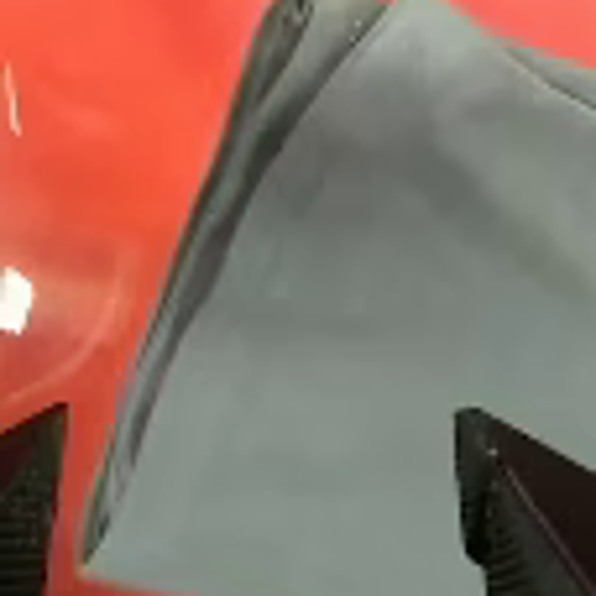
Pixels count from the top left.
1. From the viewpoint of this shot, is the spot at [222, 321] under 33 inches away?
yep
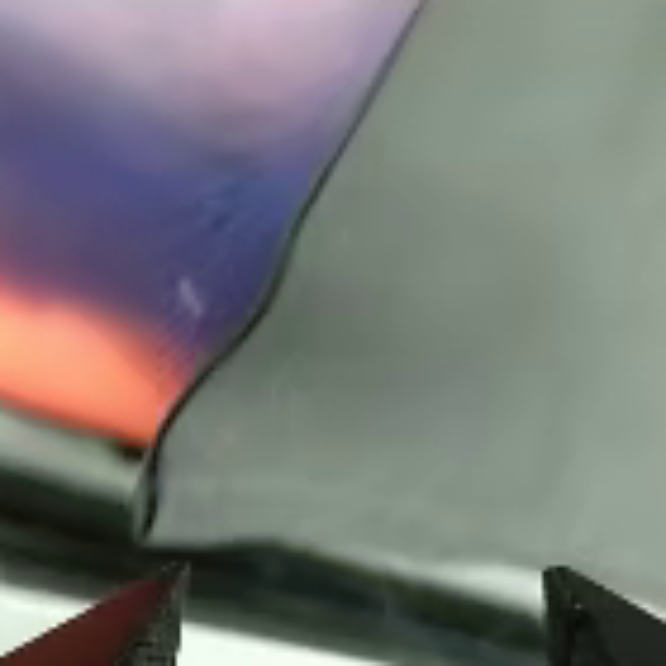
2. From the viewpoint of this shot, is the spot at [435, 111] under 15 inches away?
yep
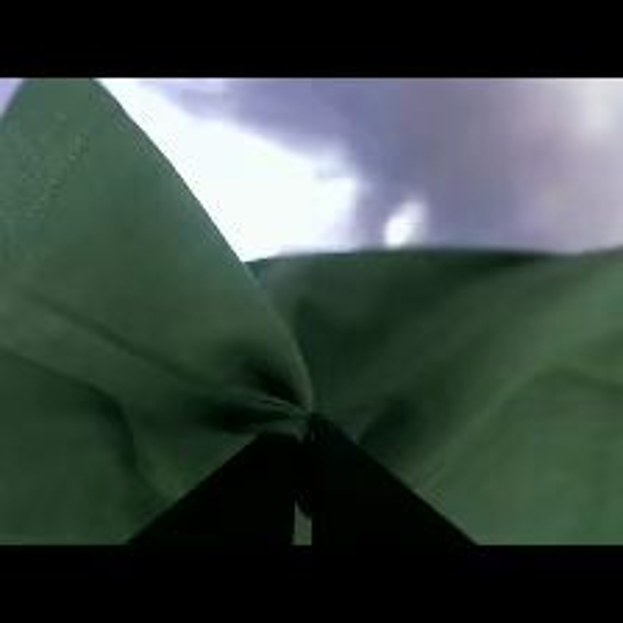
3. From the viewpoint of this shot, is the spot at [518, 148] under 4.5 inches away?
nope
